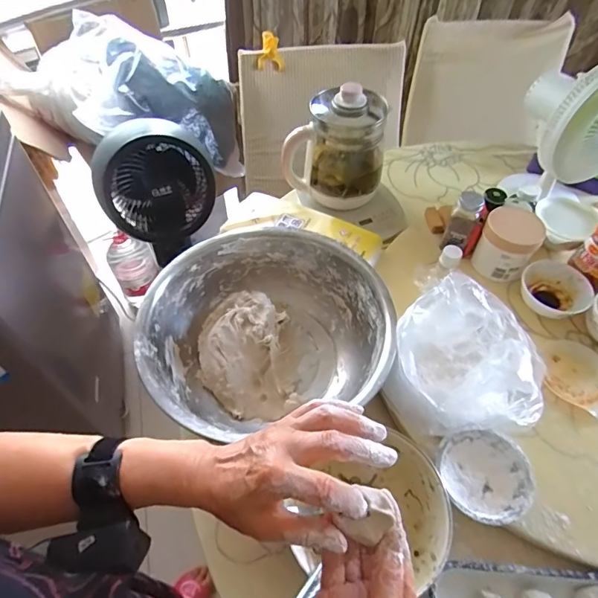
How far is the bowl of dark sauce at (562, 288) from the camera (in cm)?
75.2
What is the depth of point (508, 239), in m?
0.74
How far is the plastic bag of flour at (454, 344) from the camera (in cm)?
60.9
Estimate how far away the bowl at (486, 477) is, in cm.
57.0
